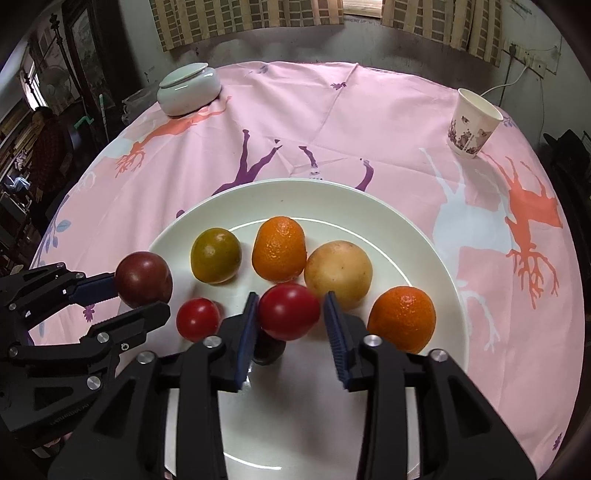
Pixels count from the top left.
Could you tell me the width of the red tomato at pixel (288, 307)?
About 1.1 inches across.
How far apart are the dark fruit at pixel (142, 276) and the red tomato at pixel (288, 307) in real space, point to point?
Just about 3.3 inches.
which one closer to camera, the paper cup or the red tomato at pixel (288, 307)?
I'd say the red tomato.
What depth would a depth sensor at the camera report for the white plate?
The depth is 4.6 inches.
